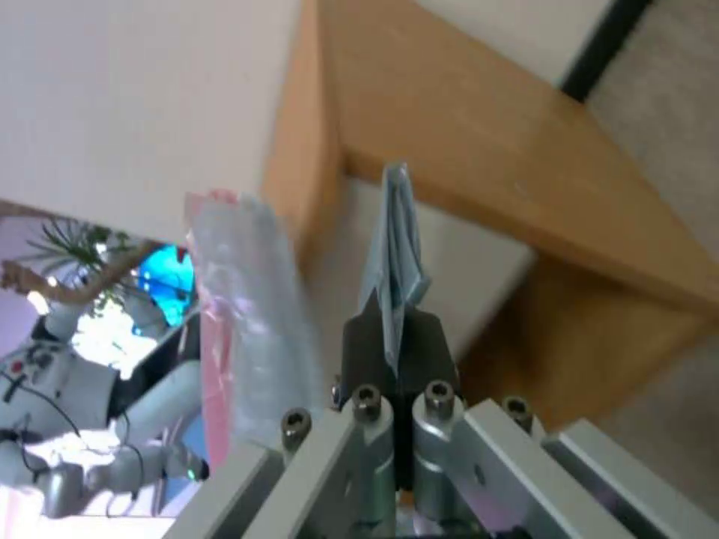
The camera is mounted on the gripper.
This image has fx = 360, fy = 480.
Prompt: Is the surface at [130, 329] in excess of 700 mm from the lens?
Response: Yes

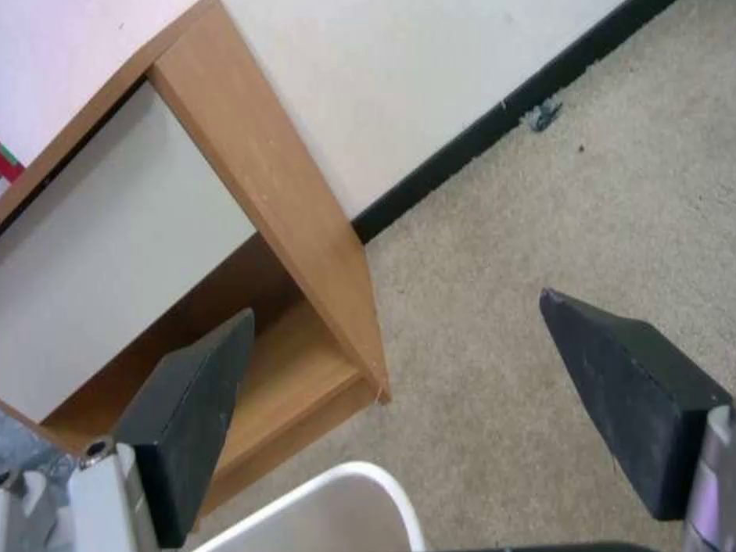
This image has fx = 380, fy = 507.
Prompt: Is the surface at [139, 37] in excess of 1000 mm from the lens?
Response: No

